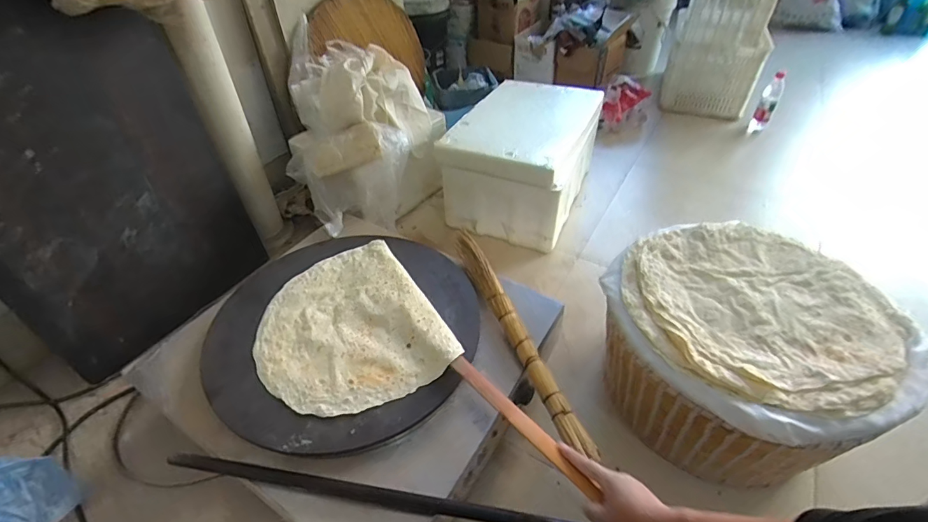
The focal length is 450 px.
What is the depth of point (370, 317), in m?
0.829
